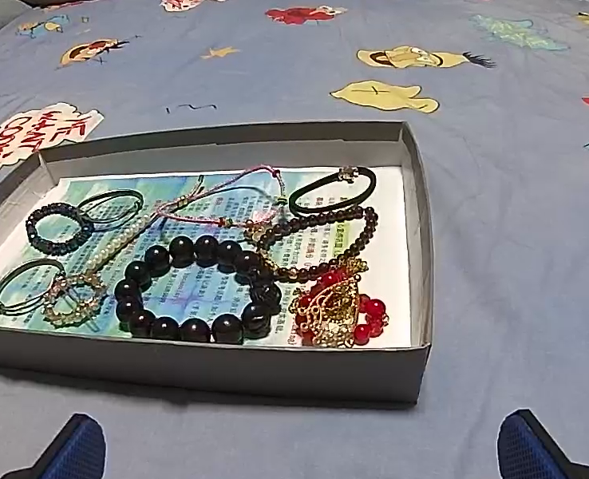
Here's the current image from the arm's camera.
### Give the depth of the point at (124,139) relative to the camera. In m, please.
0.349 meters.

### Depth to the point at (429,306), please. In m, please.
0.180 meters.

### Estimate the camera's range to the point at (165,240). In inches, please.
11.6 inches.

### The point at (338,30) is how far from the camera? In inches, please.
25.4 inches.

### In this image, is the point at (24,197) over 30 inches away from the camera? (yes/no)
No.

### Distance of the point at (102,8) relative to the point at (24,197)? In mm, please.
770 millimeters.

